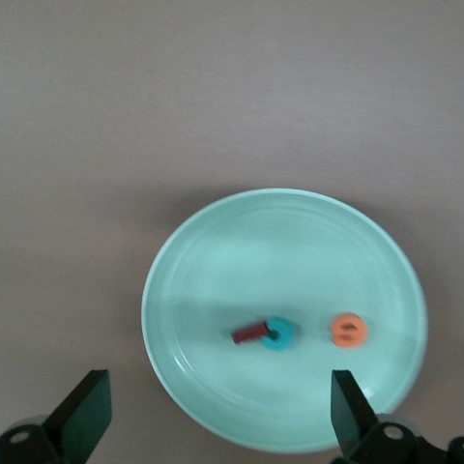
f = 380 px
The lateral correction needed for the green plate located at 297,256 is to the right.
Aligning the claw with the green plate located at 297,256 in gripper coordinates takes 4.7 centimeters to the right and 3.8 centimeters up.
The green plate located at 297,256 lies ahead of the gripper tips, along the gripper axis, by 10.9 centimeters.
